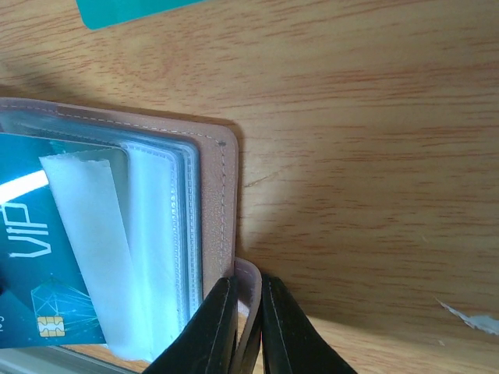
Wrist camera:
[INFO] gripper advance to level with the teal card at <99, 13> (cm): 1.6
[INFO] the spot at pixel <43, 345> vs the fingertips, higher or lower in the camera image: lower
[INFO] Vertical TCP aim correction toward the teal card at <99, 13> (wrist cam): up
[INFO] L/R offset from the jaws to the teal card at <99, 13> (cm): left 3.8
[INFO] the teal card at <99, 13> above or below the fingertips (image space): above
